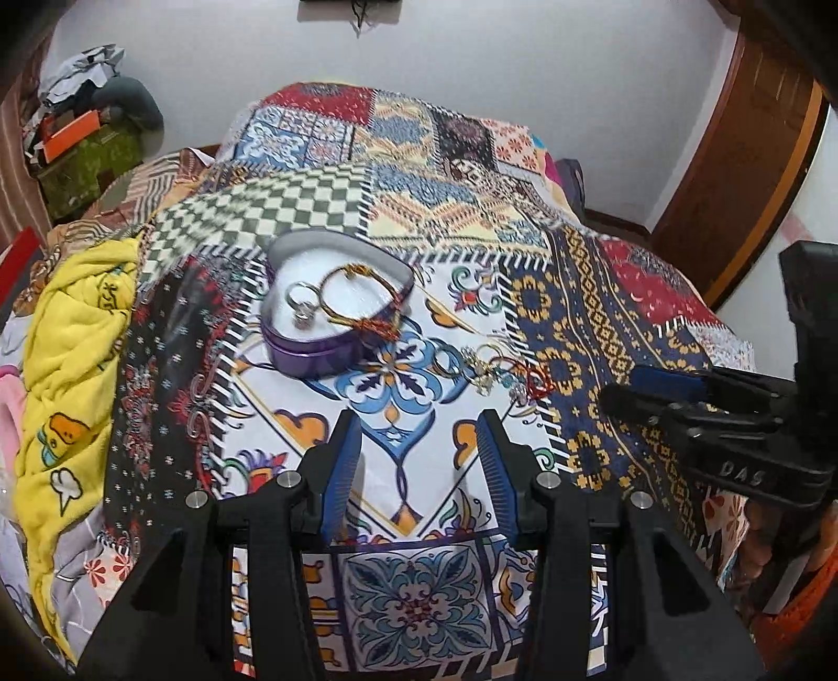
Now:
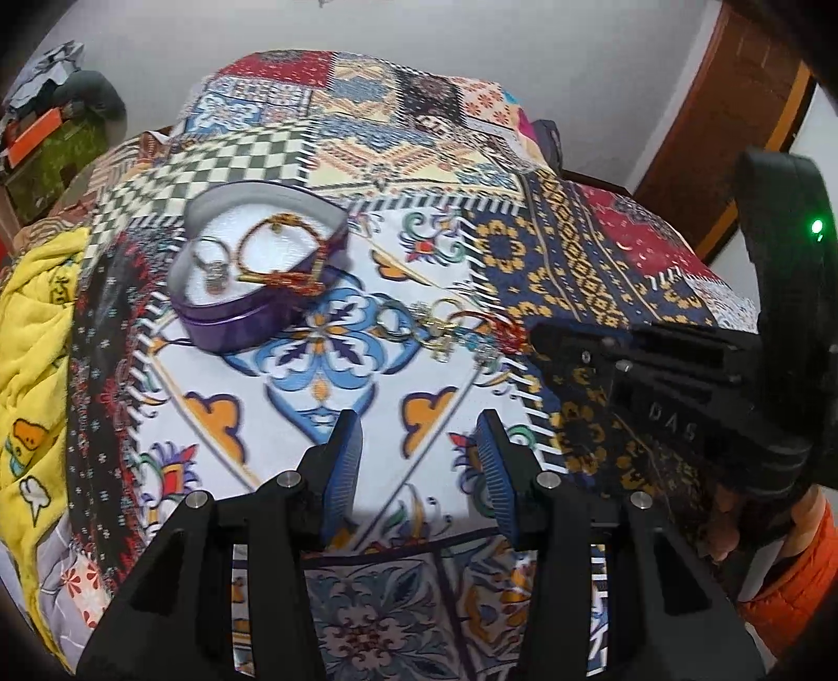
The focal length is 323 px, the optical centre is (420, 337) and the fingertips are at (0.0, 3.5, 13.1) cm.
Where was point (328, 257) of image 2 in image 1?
[400, 308]
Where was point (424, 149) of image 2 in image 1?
[468, 205]
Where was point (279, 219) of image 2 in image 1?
[355, 268]
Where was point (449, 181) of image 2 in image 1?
[490, 239]
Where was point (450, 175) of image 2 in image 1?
[491, 233]
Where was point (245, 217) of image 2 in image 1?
[319, 261]
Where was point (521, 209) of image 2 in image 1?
[549, 265]
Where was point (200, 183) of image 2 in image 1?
[268, 220]
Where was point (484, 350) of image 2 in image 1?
[517, 387]
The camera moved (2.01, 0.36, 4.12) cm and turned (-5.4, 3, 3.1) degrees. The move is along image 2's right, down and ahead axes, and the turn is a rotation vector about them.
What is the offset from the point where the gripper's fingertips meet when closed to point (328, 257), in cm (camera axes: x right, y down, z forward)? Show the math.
In image 1: (400, 308)
Lens distortion: too large to triangulate
Depth: about 15.0 cm
Right of the camera: about -4.5 cm
Down from the camera: about -3.9 cm
Offset = (right, down, depth) - fingertips = (-4.5, -3.9, 15.0) - (0.0, 3.5, 13.1) = (-4.5, -7.4, 1.9) cm
Would closing now pinch that exact spot? no
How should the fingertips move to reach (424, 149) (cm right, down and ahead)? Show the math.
In image 1: (468, 205)
Lens distortion: too large to triangulate
Depth: about 24.4 cm
Right of the camera: about 0.3 cm
Down from the camera: about -16.3 cm
Offset = (right, down, depth) - fingertips = (0.3, -16.3, 24.4) - (0.0, 3.5, 13.1) = (0.3, -19.8, 11.3) cm
Would closing now pinch that exact spot? no
